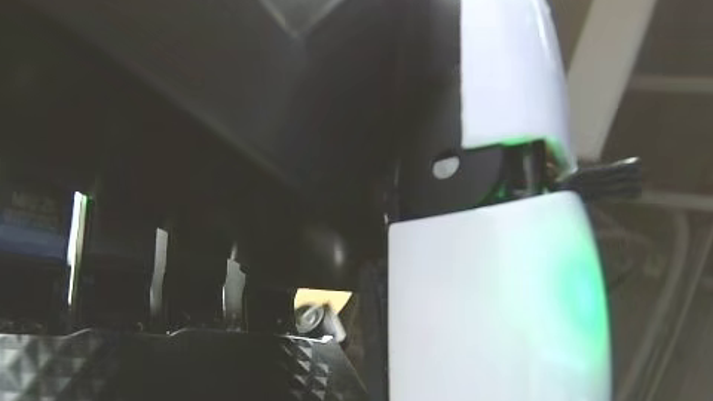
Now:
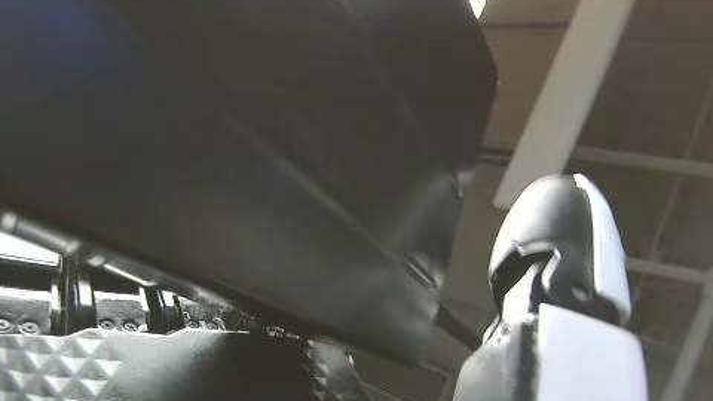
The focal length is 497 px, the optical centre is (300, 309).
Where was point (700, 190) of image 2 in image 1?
out of view
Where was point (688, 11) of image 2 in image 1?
out of view
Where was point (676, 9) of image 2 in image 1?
out of view
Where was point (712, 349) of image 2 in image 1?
out of view
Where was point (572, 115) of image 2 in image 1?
[625, 40]
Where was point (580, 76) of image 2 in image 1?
out of view
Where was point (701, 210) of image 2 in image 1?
out of view
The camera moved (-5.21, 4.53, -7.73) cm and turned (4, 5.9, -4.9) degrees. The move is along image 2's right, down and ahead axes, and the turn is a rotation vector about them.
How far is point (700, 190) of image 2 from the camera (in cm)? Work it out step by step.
Same point in image 1: out of view, so can't triangulate
Depth ≈ 169.7 cm
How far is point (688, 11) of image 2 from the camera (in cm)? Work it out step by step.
Same point in image 1: out of view, so can't triangulate
Depth ≈ 177.9 cm
